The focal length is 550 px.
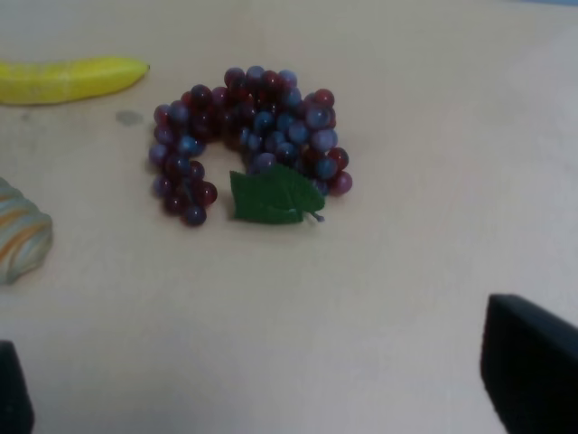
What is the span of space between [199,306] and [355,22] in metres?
0.335

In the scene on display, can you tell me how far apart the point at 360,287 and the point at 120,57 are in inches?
12.21

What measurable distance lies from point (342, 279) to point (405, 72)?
0.225 m

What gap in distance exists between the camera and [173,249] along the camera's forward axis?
42.6 centimetres

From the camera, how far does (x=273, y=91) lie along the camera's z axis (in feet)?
1.484

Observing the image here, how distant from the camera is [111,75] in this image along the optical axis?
50.2cm

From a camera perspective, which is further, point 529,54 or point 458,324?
point 529,54

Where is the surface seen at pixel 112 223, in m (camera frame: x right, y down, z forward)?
(-0.144, -0.004, 0.442)

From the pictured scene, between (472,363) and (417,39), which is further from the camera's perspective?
(417,39)

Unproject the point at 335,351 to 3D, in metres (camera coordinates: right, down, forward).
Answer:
(0.028, 0.082, 0.372)

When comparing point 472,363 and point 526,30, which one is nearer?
point 472,363

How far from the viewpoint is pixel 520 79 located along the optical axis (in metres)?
0.503

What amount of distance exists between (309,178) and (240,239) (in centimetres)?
7.1

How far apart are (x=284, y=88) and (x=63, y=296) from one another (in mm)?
232

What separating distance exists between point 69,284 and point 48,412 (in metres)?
0.094

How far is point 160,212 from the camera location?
0.446 meters

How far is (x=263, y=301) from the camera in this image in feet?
1.299

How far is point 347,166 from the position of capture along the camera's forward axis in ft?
1.511

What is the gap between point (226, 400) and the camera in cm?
35.7

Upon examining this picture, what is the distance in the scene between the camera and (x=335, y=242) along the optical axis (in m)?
0.421

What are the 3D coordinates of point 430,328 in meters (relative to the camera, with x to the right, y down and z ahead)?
(0.092, 0.068, 0.378)
